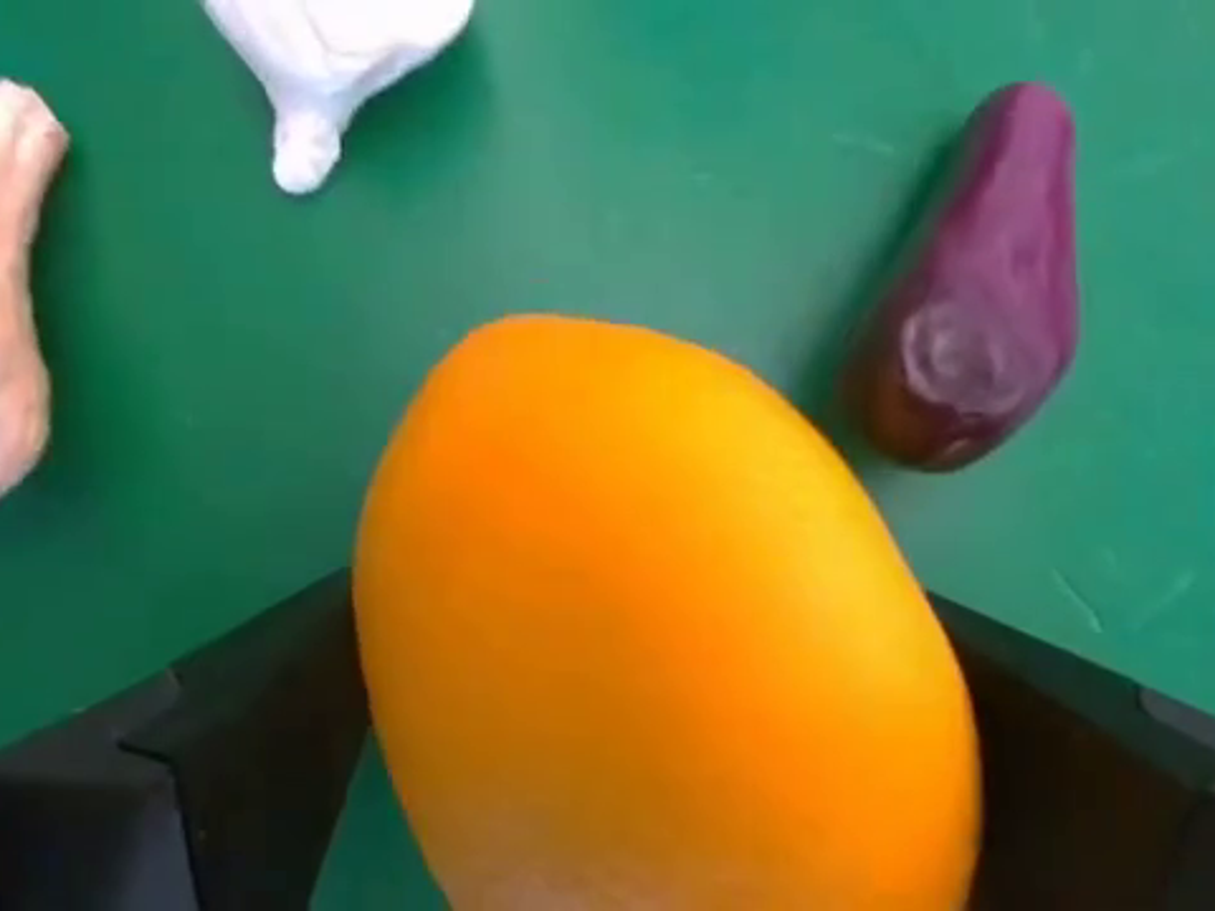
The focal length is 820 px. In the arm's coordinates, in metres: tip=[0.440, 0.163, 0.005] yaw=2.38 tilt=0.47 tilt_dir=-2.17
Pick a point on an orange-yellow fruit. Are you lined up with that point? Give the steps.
Orange-yellow fruit: at (669, 704)
Going straight down, the gripper lands at: (632, 598)
Gap right in the image ≈ 0.002 m
Gap up in the image ≈ -0.006 m
Image right, in the arm's axes = (cos(yaw), sin(yaw)) = (cos(2.38), sin(2.38)) = (-0.724, 0.690)
Image up, in the arm's axes = (-sin(yaw), cos(yaw)) = (-0.690, -0.724)
Move = gap right · image right + gap up · image up = 0.002 · (-0.724, 0.690) + (-0.006) · (-0.690, -0.724) = (0.003, 0.006) m
Goal = tip + move = (0.440, 0.163) + (0.003, 0.006) = (0.443, 0.169) m
Length of the move = √(0.003² + 0.006²) = 0.007 m
Lined up (within 0.02 m)? 0.007 < 0.02, so yes
